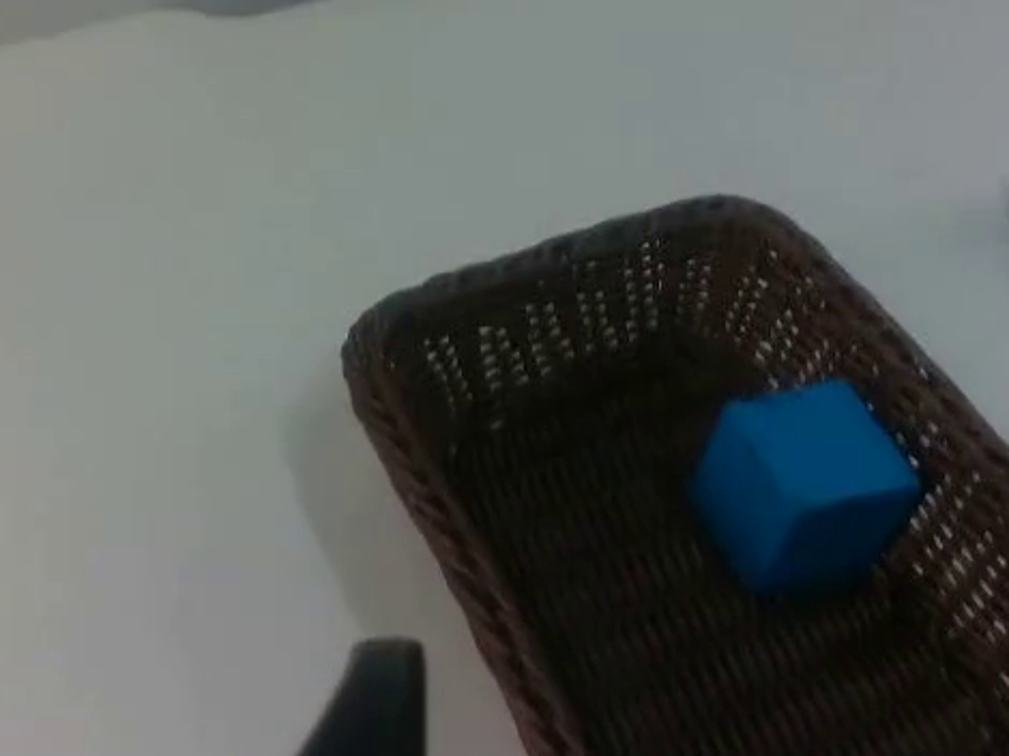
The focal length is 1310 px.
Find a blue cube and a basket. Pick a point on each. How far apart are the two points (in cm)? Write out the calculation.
Blue cube: at (799, 486), depth ≈ 44.2 cm
Basket: at (445, 538), depth ≈ 42.8 cm
Gap in the image plane ≈ 12.0 cm
Depth gap = 44.2 - 42.8 = 1.4 cm
Total distance = √(gap in the image plane² + depth gap²) = √(12.0² + 1.4²) = 12.1 cm
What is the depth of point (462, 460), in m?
0.52
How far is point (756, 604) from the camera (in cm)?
47.6
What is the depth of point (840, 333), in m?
0.49
